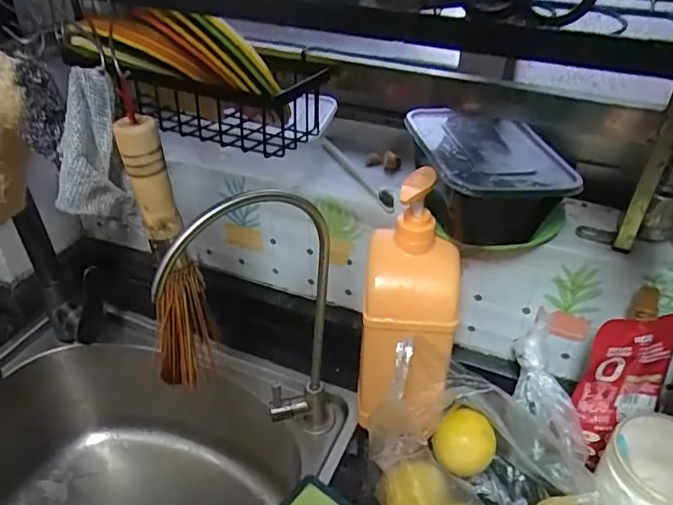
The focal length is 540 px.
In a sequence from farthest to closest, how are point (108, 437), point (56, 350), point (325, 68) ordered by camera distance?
point (108, 437)
point (56, 350)
point (325, 68)

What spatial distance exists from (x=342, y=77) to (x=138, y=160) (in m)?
0.244

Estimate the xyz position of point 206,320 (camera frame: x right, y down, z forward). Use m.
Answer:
(-0.119, 0.062, 0.489)

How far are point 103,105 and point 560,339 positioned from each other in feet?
1.556

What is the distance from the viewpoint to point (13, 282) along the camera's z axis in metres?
0.709

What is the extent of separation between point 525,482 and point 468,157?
0.326 meters

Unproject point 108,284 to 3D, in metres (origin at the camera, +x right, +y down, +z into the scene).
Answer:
(-0.331, 0.046, 0.776)

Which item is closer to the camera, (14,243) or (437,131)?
(437,131)

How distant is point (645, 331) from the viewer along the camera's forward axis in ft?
1.549

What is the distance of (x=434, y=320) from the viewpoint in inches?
18.93

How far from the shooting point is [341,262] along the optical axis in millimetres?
621

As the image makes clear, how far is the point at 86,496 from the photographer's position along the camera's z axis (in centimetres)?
73.8

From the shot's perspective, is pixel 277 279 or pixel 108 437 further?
pixel 108 437

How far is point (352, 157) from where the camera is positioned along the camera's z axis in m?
0.635

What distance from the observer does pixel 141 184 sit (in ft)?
1.274

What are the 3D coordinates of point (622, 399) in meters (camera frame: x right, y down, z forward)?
(0.272, 0.139, 0.508)

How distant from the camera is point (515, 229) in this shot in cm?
46.9

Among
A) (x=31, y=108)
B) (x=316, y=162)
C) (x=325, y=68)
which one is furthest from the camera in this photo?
(x=316, y=162)

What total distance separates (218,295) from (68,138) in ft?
1.172

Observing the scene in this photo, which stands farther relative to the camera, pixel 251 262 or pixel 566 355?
pixel 251 262

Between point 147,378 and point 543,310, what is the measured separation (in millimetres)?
523

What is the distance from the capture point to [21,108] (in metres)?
0.406

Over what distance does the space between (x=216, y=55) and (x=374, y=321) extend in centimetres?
26.3
